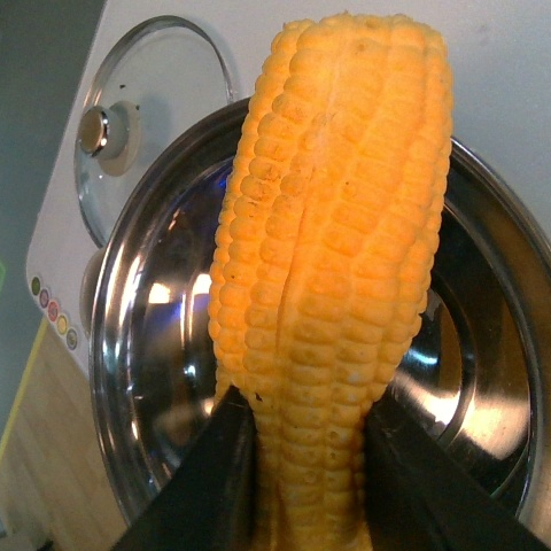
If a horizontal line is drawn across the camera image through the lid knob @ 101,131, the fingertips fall below it.
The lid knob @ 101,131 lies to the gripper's left.
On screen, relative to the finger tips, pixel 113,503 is lower.
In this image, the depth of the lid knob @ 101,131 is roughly 400 mm.
